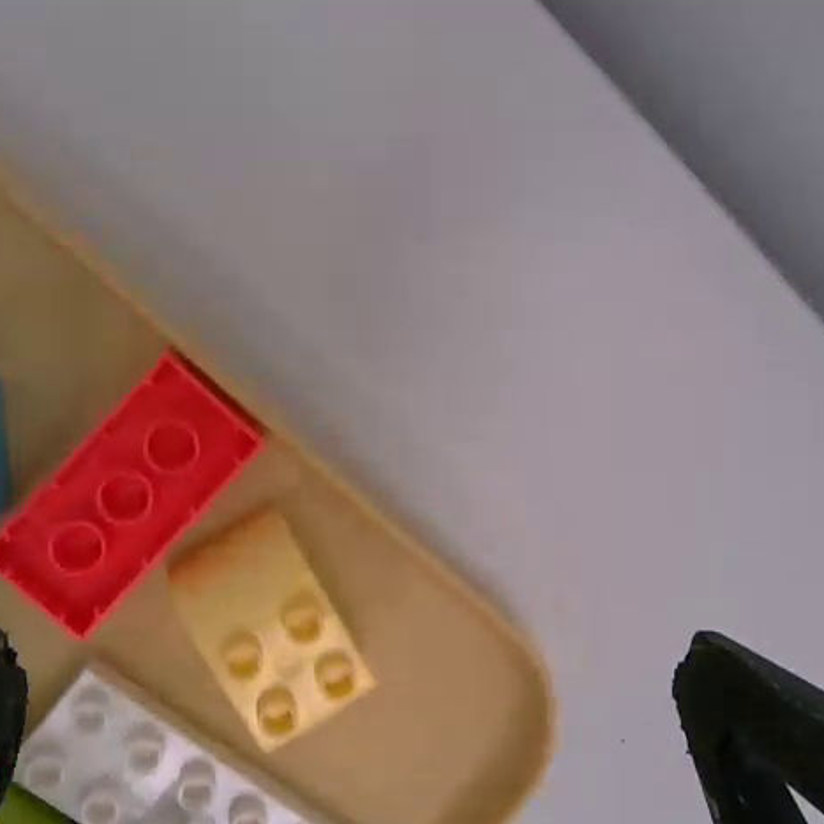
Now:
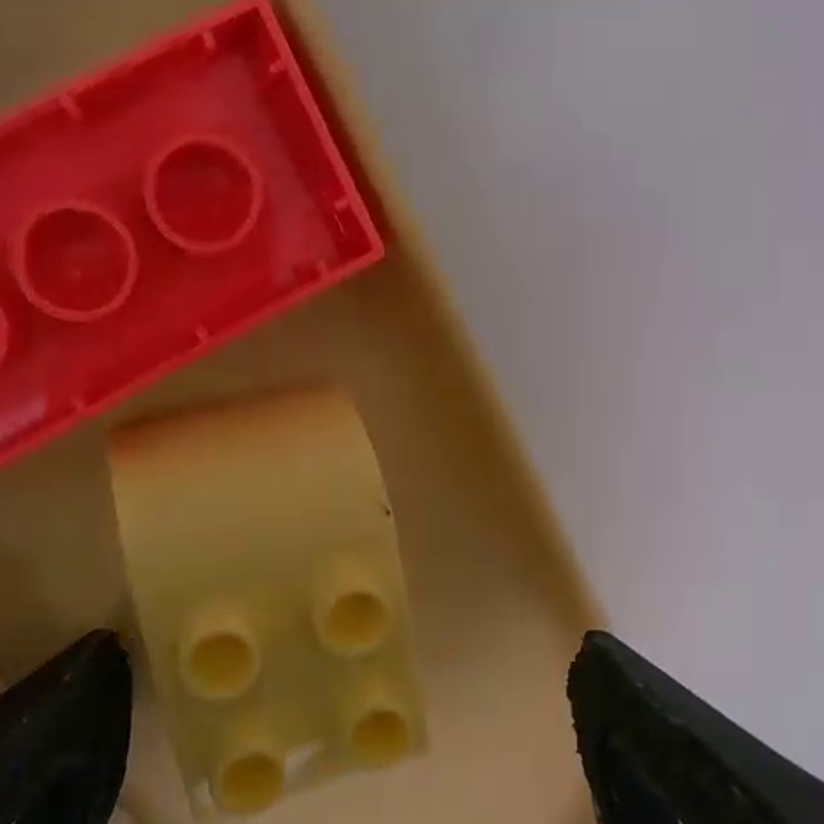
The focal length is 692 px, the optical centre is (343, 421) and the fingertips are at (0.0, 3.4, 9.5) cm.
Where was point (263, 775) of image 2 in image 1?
[285, 719]
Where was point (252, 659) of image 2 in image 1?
[263, 659]
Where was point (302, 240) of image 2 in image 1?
[224, 450]
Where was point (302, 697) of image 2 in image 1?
[298, 674]
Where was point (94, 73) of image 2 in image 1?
[107, 416]
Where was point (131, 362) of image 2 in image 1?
[163, 534]
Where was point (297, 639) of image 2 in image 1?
[284, 645]
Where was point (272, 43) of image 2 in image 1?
[178, 371]
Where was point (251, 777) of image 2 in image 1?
[278, 721]
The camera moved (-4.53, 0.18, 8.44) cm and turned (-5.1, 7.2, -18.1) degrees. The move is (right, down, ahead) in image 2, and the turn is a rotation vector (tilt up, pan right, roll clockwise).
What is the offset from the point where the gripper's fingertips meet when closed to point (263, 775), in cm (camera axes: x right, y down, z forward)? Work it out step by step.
Same point in image 1: (285, 719)
Lens distortion: small
Without the rotation = (285, 719) rotated by (5.1, -7.2, 18.1) degrees = (120, 610)
Parallax in y = 610 - 775 = -165 px
Pixels from centre = 610 - 421 = 189 px
Depth = (focal length · move down - pixels from centre · move ahead) / parallax = (692 · 0.18 - 189 · 8.44) / (-165) = (124.56 - 1595.16) / (-165) = -1470.6 / (-165) = 8.9 cm
Right of the camera = (x - centre x) · depth / focal length = (263 - 343) · 8.9 / 692 = -1.0 cm
Down from the camera = (y - centre y) · depth / focal length = (775 - 421) · 8.9 / 692 = 4.6 cm
From the fingertips = (right, down, depth) - fingertips = (-1.0, 4.6, 8.9) - (0.0, 3.4, 9.5) = (-1.0, 1.2, -0.6) cm
Between the fingers? yes
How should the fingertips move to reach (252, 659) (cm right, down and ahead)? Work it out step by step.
Same point in image 1: (263, 659)
Lens distortion: small
Without the rotation = (263, 659) rotated by (5.1, -7.2, 18.1) degrees = (116, 549)
Parallax in x = 116 - 252 = -136 px
Pixels from centre = 116 - 343 = -227 px
Depth = (focal length · move right - pixels from centre · move ahead) / parallax = (692 · (-4.53) - (-227) · 8.44) / (-136) = (-3134.76 - (-1915.88)) / (-136) = -1218.88 / (-136) = 9.0 cm
Right of the camera = (x - centre x) · depth / focal length = (252 - 343) · 9.0 / 692 = -1.2 cm
Down from the camera = (y - centre y) · depth / focal length = (659 - 421) · 9.0 / 692 = 3.1 cm
From the fingertips = (right, down, depth) - fingertips = (-1.2, 3.1, 9.0) - (0.0, 3.4, 9.5) = (-1.2, -0.3, -0.5) cm
Between the fingers? yes
